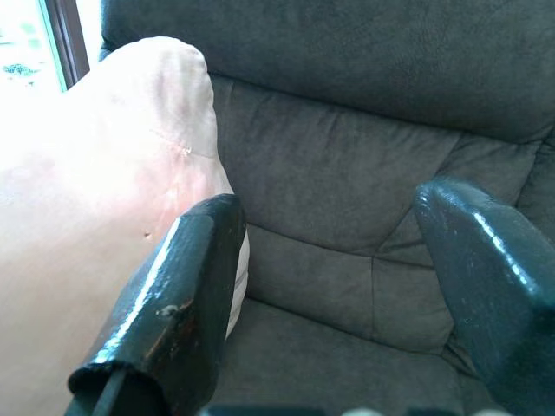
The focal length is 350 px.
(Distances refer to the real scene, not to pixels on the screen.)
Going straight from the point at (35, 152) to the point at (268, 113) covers 0.300 m.
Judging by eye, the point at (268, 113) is 0.474 m from the camera.
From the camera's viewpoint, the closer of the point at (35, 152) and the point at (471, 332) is the point at (471, 332).
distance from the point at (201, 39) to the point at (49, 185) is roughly 0.318 m
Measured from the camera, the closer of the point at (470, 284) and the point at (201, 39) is the point at (470, 284).
